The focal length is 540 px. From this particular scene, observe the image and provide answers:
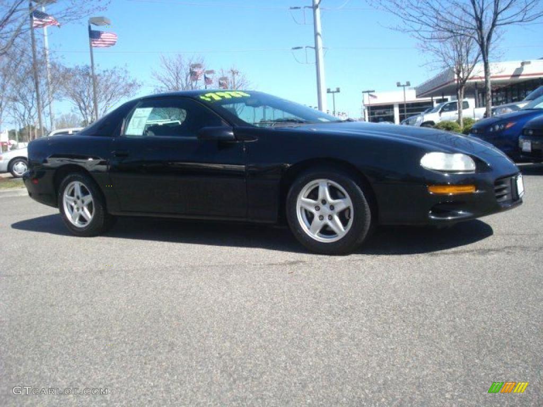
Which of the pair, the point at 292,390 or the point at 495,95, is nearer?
the point at 292,390

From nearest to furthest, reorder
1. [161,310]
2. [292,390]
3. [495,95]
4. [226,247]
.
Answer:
[292,390]
[161,310]
[226,247]
[495,95]

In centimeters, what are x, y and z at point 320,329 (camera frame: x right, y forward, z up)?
(26, 289, -67)

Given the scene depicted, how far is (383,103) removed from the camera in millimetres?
56344

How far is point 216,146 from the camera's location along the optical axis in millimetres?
4617

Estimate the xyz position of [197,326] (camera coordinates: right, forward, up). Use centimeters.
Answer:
(-42, 305, -69)

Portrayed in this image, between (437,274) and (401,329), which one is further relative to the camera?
(437,274)

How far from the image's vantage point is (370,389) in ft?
7.45

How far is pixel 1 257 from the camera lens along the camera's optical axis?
4957mm

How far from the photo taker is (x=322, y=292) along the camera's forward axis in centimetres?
345

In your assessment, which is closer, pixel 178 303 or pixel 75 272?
pixel 178 303

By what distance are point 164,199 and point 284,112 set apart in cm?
136

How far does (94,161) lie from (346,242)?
8.68 ft

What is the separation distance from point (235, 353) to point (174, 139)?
263 cm

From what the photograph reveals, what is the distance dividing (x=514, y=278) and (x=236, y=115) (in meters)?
2.55

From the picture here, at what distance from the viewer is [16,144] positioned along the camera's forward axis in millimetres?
40094

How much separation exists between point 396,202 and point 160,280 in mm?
1814

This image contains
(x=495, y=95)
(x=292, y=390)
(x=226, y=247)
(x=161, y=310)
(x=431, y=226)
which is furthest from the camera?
(x=495, y=95)

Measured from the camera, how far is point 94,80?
21.4 m

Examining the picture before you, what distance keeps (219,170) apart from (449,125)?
1568 cm

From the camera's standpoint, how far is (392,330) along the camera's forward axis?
2.81m

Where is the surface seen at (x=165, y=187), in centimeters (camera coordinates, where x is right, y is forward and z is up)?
(-95, 485, 14)

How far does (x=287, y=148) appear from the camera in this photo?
14.2ft
